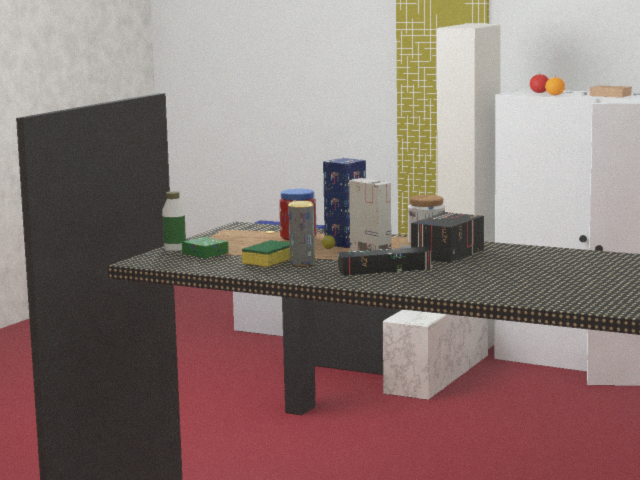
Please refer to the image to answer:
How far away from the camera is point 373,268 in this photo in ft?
9.330

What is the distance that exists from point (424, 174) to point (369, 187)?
9.457 feet

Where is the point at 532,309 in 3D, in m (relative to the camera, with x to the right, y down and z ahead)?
(0.391, 0.128, 2.541)

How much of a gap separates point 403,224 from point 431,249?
296.2 cm

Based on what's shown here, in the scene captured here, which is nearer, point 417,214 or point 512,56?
point 417,214

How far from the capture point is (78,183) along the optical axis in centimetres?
318.0

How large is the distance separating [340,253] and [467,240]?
0.983ft

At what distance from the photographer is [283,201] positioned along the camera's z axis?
317.1cm

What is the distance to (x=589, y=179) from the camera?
480.8cm

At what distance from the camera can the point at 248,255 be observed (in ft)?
9.644

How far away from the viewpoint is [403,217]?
19.346ft

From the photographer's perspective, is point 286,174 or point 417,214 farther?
point 286,174

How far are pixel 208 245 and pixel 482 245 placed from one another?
0.601 meters

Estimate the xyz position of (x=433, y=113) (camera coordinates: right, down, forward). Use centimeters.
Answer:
(47.2, -52.6, 574.1)

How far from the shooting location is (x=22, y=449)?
4.291m

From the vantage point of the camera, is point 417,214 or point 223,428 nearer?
point 417,214

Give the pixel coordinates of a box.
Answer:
(449,235)

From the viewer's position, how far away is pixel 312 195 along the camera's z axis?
3177mm
